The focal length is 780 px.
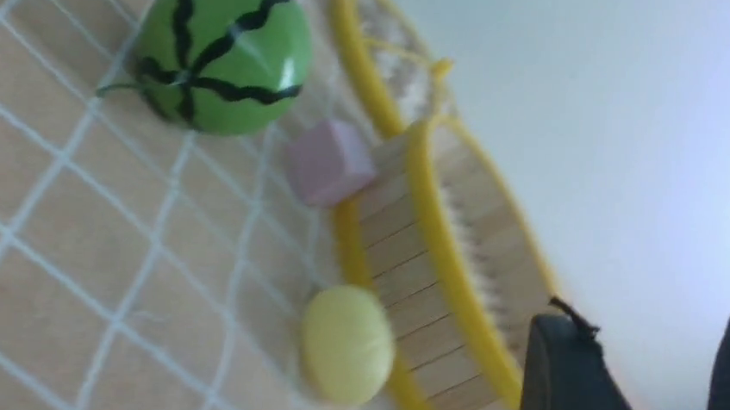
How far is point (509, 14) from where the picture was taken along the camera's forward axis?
0.77 meters

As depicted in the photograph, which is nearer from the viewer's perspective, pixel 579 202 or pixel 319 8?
pixel 319 8

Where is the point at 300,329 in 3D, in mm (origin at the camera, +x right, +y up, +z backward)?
(-31, -59, -372)

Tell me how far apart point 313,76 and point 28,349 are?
34.5 centimetres

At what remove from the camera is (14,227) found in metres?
0.24

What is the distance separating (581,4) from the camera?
758 mm

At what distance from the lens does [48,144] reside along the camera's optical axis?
10.75 inches

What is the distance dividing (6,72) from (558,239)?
0.78m

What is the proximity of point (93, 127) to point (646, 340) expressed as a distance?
931mm

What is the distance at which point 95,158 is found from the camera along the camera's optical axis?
0.29m

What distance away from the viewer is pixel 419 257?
422mm

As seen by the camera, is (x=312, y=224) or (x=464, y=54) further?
(x=464, y=54)

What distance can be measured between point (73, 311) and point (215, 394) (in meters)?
0.07

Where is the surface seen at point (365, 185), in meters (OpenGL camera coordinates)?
(0.000, 0.011, -0.458)

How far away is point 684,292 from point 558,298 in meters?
0.49

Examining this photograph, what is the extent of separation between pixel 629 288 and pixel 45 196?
34.21 inches

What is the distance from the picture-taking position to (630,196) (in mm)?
908

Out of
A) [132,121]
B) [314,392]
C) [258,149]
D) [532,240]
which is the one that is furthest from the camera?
[532,240]

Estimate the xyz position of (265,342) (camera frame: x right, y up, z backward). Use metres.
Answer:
(-0.043, -0.060, -0.339)

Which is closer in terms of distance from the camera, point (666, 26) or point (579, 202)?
point (666, 26)

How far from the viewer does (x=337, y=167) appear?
424 mm

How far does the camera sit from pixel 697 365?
1.10 meters

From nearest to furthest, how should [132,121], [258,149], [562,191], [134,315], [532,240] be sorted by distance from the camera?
[134,315]
[132,121]
[258,149]
[532,240]
[562,191]
